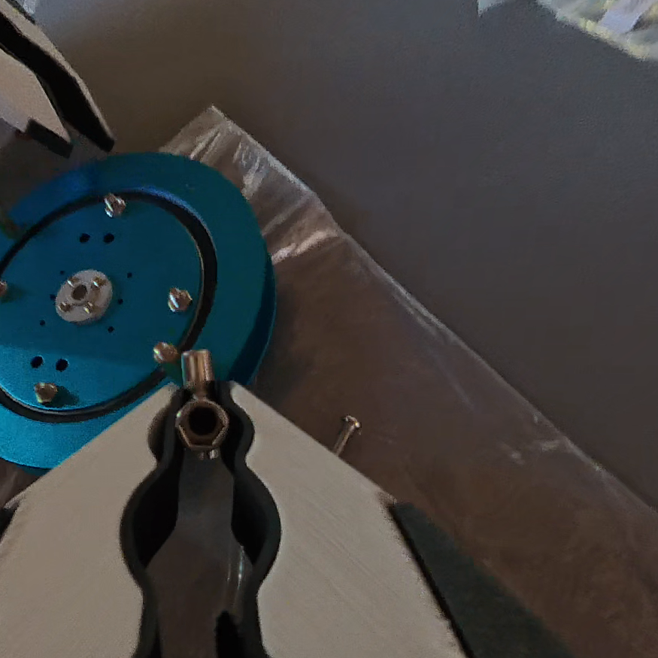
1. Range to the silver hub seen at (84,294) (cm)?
19.5 centimetres from the camera.
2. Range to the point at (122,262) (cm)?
20.2 centimetres from the camera.
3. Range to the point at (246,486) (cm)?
10.1 centimetres from the camera.
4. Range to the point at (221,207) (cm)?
20.6 centimetres from the camera.
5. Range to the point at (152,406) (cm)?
11.5 centimetres from the camera.
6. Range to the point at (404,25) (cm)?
27.1 centimetres from the camera.
